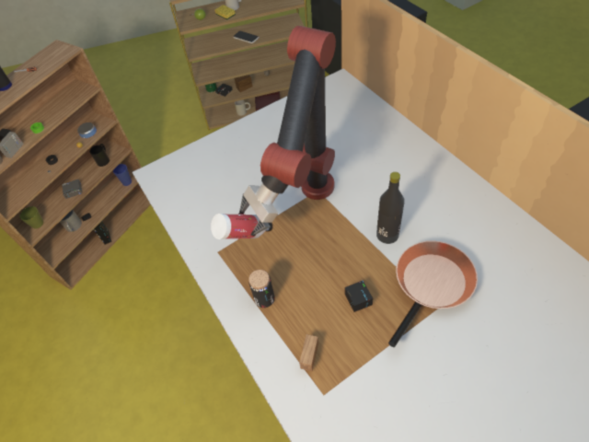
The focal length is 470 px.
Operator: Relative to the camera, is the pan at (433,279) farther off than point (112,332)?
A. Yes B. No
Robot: B.
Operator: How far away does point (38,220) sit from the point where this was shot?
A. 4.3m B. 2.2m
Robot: B.
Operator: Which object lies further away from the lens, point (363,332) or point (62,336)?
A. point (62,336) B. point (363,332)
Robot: A.
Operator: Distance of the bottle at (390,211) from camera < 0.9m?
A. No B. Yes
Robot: A.
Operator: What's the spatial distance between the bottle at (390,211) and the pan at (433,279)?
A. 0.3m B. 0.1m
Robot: A.
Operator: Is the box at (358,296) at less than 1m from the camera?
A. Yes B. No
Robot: B.
